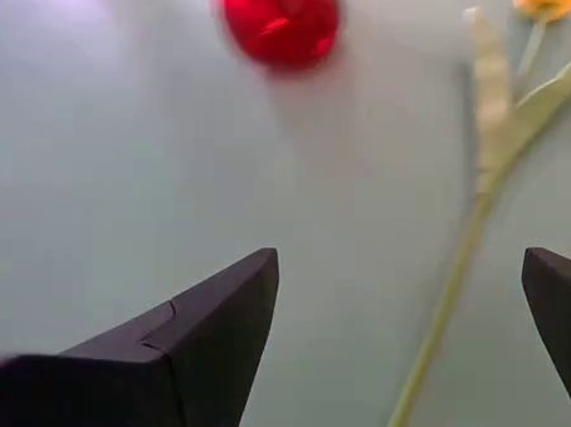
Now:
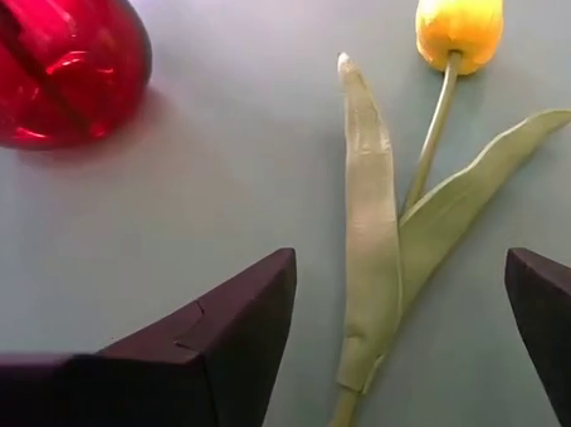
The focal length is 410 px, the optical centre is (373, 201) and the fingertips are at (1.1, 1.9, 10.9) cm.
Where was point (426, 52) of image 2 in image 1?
[523, 5]
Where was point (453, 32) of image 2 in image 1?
out of view
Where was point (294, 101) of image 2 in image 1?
[430, 40]
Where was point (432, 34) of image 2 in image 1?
out of view
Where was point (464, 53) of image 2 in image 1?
[552, 5]
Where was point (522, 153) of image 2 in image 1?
out of view
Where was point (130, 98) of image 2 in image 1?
[327, 45]
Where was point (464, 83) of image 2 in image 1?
[549, 26]
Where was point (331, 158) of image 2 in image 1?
[456, 82]
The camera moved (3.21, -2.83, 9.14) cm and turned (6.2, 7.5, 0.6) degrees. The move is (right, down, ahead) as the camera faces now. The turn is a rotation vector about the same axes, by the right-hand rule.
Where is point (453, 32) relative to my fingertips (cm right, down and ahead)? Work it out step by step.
Same point in image 1: out of view, so can't triangulate
Estimated depth ≈ 14.8 cm
Right of the camera = (x - centre x) · depth / focal length = (453 - 373) · 14.8 / 410 = 2.9 cm
Down from the camera = (y - centre y) · depth / focal length = (32 - 201) · 14.8 / 410 = -6.1 cm
From the fingertips = (right, down, depth) - fingertips = (2.9, -6.1, 14.8) - (1.1, 1.9, 10.9) = (1.8, -8.0, 3.9) cm
Would the fingertips close on that exact spot? no
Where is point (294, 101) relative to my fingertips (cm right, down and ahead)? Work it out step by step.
Same point in image 1: (430, 40)
Lens distortion: small
Without the rotation = (430, 40) rotated by (-6.2, -7.5, -0.6) degrees = (373, 90)
Parallax in x = 373 - 294 = 79 px
Pixels from centre = 373 - 373 = 0 px
Depth = (focal length · move right - pixels from centre · move ahead) / parallax = (410 · 3.21 - 0 · 9.14) / 79 = (1316.1 - 0) / 79 = 1316.1 / 79 = 16.7 cm
Right of the camera = (x - centre x) · depth / focal length = (294 - 373) · 16.7 / 410 = -3.2 cm
Down from the camera = (y - centre y) · depth / focal length = (101 - 201) · 16.7 / 410 = -4.1 cm
From the fingertips = (right, down, depth) - fingertips = (-3.2, -4.1, 16.7) - (1.1, 1.9, 10.9) = (-4.3, -6.0, 5.8) cm
Would the fingertips close on that exact spot? no
